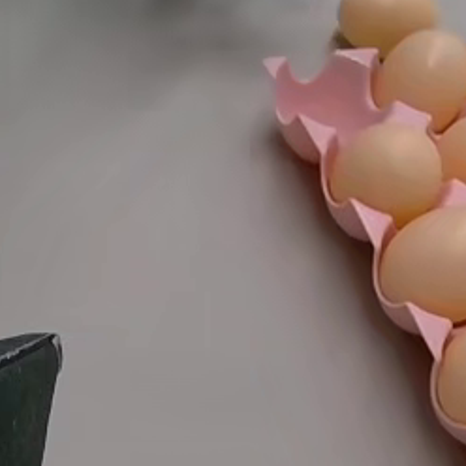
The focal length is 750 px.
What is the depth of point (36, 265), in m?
0.254
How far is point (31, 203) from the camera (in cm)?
26.8
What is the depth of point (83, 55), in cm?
31.7
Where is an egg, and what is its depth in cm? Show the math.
Pixel: (448, 264)
Edges: (433, 312), (464, 208)
Size in pixels = sqrt((464 - 433)^2 + (312 - 208)^2) = 109 px
Real size: about 3.8 cm
Depth = focal length * real size / size in pixels = 750 * 3.8 / 109 = 26.1 cm
